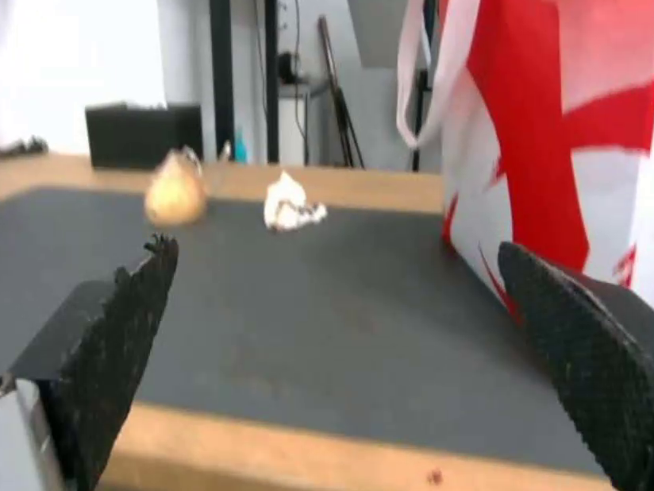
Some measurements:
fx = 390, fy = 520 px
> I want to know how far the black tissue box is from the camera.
78 cm from the camera.
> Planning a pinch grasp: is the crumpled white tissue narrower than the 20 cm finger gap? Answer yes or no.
yes
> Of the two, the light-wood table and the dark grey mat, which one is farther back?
The dark grey mat.
